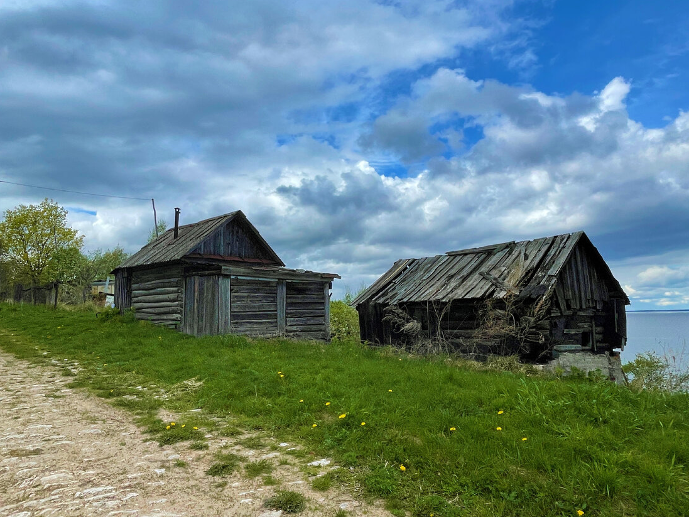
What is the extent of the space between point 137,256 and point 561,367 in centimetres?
2027

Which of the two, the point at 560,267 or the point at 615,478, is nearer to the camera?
the point at 615,478

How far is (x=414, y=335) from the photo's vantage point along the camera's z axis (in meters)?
16.8

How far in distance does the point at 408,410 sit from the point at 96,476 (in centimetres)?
412

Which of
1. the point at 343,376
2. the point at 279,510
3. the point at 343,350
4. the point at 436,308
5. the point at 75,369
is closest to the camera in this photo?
the point at 279,510

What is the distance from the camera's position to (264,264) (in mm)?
22236

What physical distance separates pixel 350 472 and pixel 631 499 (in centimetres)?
278

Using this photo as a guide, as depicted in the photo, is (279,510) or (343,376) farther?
(343,376)

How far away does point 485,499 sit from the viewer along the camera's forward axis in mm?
4330

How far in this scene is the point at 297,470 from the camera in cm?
497

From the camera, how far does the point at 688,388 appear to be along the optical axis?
1107 centimetres

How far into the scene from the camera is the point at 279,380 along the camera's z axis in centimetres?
853

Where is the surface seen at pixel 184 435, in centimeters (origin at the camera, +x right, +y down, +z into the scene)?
(-221, 244, 600)

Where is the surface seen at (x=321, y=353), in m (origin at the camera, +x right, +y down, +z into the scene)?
(-0.65, 2.76, 12.59)

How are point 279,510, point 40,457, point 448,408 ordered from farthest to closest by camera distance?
point 448,408 > point 40,457 > point 279,510

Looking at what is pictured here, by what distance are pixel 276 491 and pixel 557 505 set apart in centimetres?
271

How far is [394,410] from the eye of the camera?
21.8 feet

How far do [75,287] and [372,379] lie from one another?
40.1 metres

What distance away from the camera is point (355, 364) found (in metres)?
10.6

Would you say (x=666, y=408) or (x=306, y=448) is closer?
(x=306, y=448)

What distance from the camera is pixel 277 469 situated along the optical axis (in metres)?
4.98

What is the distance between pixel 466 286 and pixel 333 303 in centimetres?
1402

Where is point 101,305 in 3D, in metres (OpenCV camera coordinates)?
(-18.31, 3.57, 32.46)
